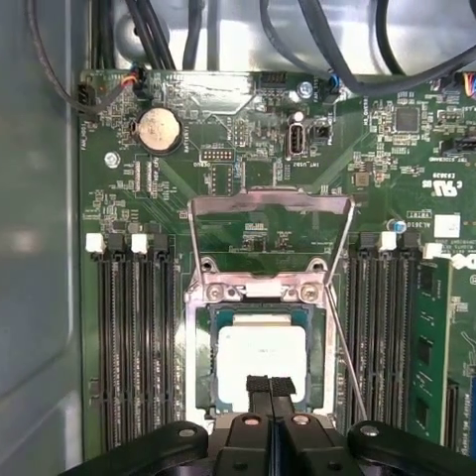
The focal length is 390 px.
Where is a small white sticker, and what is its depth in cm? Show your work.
Position in the image: (447, 225)
Endpoints: (434, 226), (460, 226)
Size in pixels = 460 − 434 = 26 px
Real size ≈ 1.4 cm
Depth = focal length × real size / size in pixels = 390 × 1.4 / 26 = 21.0 cm
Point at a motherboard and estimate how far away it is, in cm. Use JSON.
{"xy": [193, 183], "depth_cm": 19.6}
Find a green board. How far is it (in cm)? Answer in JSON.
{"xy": [420, 158], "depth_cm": 19.9}
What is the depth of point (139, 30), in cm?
20.1
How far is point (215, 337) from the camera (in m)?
0.197
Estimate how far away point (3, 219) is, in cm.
13.5
